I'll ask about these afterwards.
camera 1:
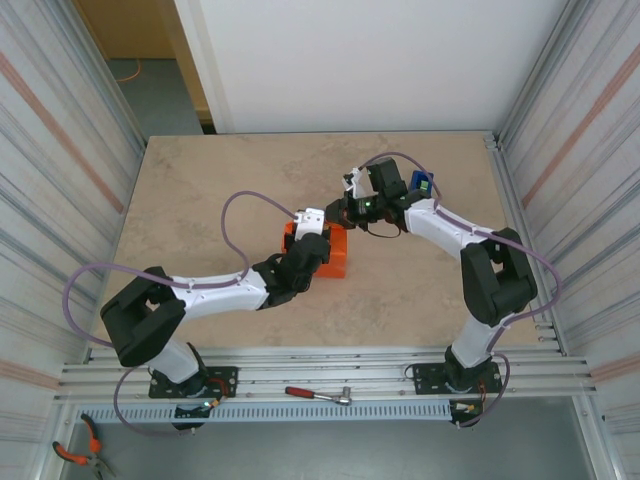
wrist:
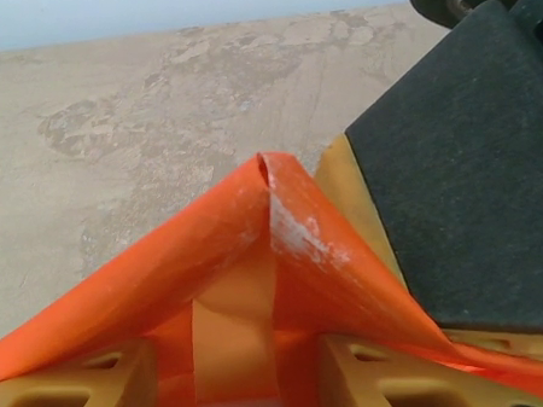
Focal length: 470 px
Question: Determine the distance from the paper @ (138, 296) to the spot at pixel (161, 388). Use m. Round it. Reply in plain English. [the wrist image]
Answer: approx 0.03 m

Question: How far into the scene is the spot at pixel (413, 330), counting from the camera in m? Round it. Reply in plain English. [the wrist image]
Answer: I'd estimate 0.07 m.

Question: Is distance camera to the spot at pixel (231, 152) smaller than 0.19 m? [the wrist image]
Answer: no

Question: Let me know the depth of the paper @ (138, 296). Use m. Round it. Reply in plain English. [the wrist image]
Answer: Somewhere near 0.08 m.

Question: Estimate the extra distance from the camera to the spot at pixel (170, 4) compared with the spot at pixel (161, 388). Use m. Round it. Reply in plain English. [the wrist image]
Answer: 0.44 m farther.

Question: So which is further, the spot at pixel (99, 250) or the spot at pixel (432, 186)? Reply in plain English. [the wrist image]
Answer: That would be the spot at pixel (99, 250).

